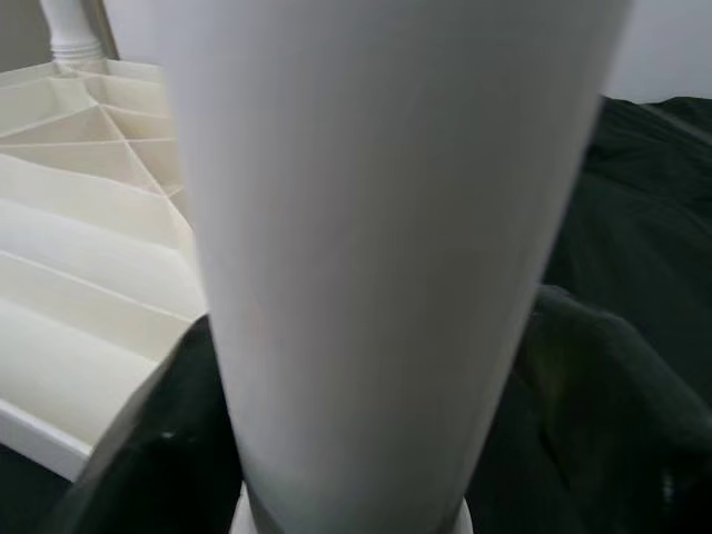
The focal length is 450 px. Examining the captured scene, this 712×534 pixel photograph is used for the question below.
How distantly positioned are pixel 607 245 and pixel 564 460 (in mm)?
214

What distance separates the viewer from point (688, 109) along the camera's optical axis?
473mm

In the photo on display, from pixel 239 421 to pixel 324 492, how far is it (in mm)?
15

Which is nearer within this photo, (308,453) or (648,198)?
(308,453)

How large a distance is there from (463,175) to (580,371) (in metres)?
0.04

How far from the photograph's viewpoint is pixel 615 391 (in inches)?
2.41

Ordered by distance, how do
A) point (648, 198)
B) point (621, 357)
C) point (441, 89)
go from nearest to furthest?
point (441, 89) → point (621, 357) → point (648, 198)

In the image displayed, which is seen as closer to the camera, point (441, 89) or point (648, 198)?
point (441, 89)

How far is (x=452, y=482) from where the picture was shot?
0.06 m

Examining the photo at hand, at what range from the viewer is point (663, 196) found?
0.30 meters

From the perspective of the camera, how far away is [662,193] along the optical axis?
30.6 centimetres

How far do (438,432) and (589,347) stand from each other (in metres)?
0.03

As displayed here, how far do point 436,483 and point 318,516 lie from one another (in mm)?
17

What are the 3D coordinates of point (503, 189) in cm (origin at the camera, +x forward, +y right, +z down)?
(4.8, 1.6, -0.7)

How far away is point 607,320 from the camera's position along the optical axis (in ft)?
0.23

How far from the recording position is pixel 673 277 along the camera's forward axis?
223 mm

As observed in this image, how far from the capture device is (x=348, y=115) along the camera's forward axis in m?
0.04

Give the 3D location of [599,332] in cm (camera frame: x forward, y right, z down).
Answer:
(6.8, 3.7, 1.1)

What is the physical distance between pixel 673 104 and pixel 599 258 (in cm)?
35.7

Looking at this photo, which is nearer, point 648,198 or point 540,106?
point 540,106

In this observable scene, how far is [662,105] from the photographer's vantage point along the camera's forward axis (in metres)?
0.48

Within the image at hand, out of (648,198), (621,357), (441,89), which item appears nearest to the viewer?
(441,89)

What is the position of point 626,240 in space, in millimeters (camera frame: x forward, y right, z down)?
(251, 152, -11)
